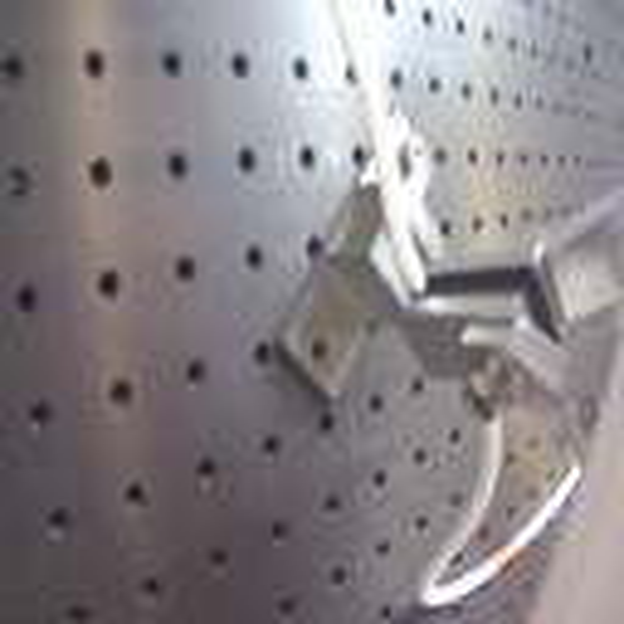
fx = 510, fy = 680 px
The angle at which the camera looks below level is 54°.
